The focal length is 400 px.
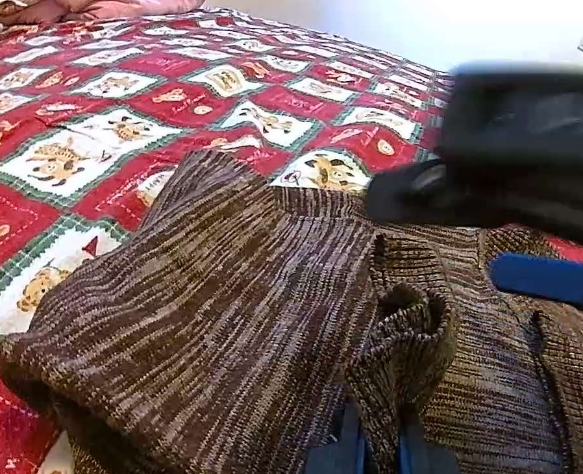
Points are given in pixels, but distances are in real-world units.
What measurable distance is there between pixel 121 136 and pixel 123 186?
0.086m

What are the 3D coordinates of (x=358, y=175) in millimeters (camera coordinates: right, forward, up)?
(48, 292, 46)

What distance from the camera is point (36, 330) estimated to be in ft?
0.289

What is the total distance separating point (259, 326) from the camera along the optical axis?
141 mm

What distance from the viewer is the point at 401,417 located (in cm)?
9.4

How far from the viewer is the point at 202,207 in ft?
0.555

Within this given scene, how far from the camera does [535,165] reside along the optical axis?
5.7cm

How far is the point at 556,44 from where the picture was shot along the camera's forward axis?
1625 mm

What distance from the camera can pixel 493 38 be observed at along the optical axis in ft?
5.733

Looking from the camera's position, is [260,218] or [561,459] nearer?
[561,459]

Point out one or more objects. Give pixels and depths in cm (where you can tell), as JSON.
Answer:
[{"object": "brown knit sweater", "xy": [217, 319], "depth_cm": 13.5}, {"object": "bed quilt", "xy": [15, 176]}]

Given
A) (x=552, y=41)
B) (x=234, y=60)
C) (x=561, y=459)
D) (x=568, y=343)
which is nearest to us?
(x=561, y=459)

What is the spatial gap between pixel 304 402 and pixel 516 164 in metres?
0.096

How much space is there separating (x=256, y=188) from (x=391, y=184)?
0.322 feet

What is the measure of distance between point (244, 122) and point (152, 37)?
0.455 m

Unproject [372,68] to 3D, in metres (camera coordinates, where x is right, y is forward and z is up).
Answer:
(0.146, 0.753, 0.348)

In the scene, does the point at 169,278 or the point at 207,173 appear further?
the point at 207,173

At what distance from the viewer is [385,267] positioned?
17.9 cm
